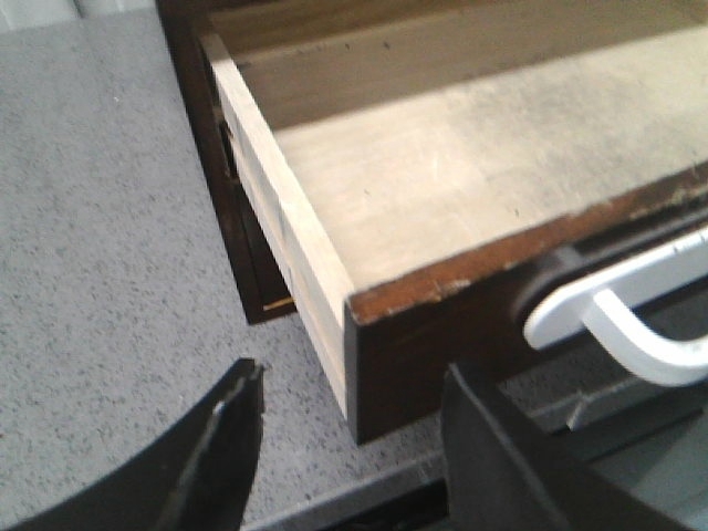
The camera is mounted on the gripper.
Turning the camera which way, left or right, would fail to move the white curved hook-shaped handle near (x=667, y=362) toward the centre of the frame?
left

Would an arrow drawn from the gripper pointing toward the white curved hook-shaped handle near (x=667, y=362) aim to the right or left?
right

